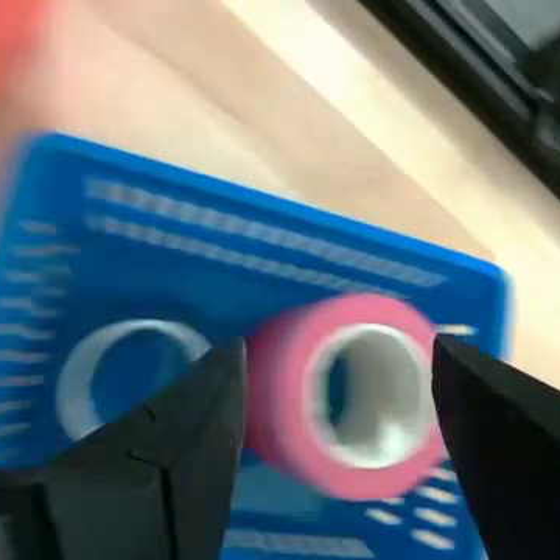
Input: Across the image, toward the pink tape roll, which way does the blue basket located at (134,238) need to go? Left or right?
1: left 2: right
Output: 2
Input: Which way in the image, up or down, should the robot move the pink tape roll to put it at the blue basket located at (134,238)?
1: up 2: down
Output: 1
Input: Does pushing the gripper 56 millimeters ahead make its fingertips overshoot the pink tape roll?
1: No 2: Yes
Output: 2
